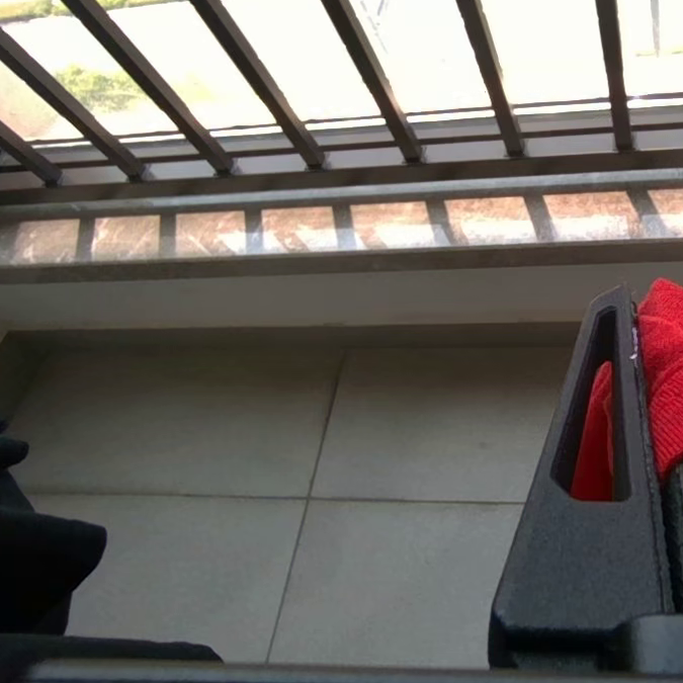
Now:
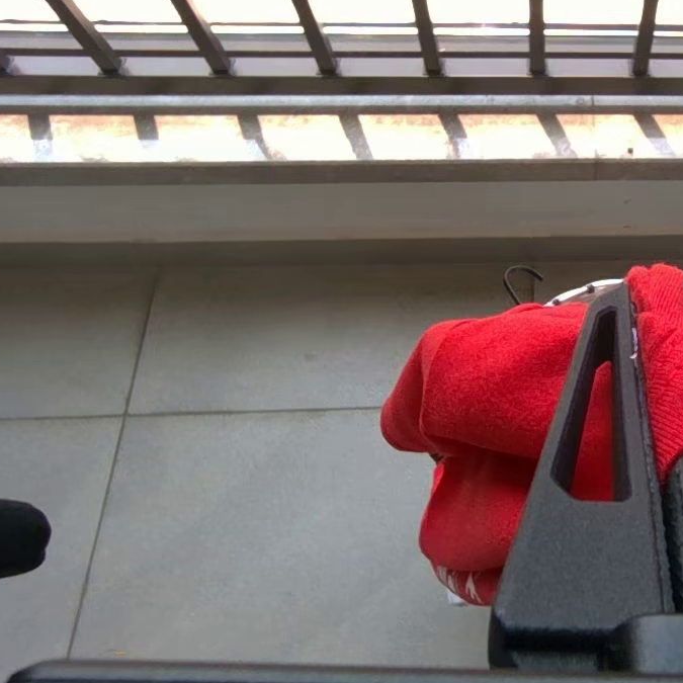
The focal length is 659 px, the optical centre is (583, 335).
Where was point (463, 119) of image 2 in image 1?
[653, 195]
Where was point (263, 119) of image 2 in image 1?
[450, 204]
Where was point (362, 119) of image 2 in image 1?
[547, 200]
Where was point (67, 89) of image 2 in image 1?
[278, 185]
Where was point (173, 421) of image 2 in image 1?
[351, 507]
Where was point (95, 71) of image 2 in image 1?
[302, 166]
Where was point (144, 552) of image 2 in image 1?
[317, 646]
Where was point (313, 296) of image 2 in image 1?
[488, 381]
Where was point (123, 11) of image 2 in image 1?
[331, 109]
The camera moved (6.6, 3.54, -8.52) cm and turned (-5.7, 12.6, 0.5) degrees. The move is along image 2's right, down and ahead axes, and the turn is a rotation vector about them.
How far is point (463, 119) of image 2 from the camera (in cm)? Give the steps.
Same point in image 1: (653, 195)
Lens distortion: small
Corrected for the turn = (653, 195) rotated by (5.7, -12.6, -0.5) degrees = (506, 124)
Parallax in x = 506 - 463 = 43 px
Pixels from centre = 506 - 583 = -77 px
Depth = (focal length * move right - pixels from centre * move ahead) / parallax = (659 * 6.6 - (-77) * (-8.52)) / 43 = (4349.4 - 656.04) / 43 = 3693.36 / 43 = 85.9 cm
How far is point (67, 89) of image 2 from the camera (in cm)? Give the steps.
Same point in image 1: (278, 185)
Lens distortion: too large to triangulate
Depth: about 79.5 cm
